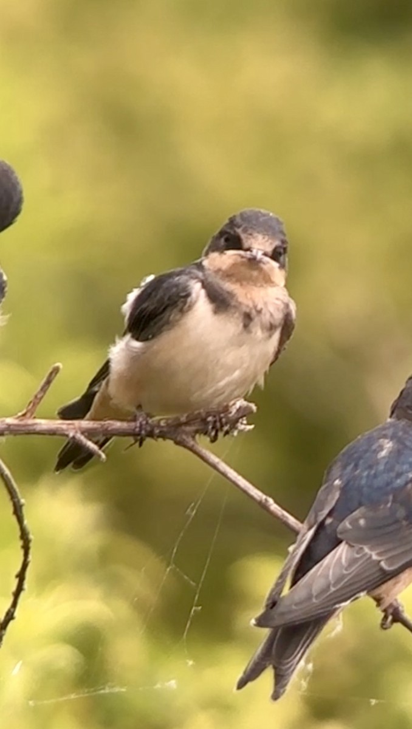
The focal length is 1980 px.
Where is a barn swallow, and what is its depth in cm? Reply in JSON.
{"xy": [195, 331], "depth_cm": 64.8}
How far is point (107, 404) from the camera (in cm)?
67.9
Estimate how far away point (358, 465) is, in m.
0.571
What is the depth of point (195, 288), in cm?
65.2
